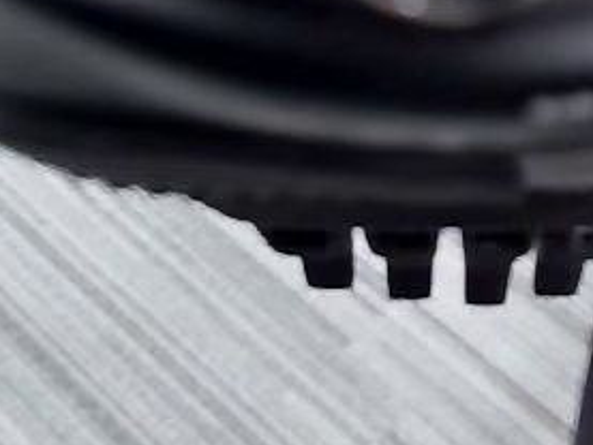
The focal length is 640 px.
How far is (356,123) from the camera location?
47 mm

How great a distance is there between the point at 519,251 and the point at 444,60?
6.1cm

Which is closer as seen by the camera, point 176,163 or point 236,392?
point 176,163

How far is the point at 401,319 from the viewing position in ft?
2.185

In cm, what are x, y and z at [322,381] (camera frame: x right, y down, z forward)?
(2.4, 15.7, 62.0)

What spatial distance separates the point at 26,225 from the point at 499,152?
71.2 centimetres

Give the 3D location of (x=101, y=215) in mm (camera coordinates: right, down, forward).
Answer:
(-190, -3, 721)

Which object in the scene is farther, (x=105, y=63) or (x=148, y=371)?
(x=148, y=371)

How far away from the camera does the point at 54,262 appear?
0.684 metres

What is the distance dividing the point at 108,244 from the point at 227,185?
2.187 feet

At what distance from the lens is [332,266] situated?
13.2cm

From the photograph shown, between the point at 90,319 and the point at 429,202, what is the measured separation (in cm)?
62.9

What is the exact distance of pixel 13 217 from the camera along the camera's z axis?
0.712 metres

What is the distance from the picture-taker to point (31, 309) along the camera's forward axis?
2.137 feet

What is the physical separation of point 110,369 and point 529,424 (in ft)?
1.313

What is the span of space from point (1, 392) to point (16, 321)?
0.223 feet

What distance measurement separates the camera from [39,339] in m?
0.632

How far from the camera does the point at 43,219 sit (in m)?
0.712

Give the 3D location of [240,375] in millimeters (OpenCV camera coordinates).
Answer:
(-51, 146, 620)

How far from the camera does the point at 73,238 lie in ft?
2.302

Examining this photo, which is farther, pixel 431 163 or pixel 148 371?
pixel 148 371
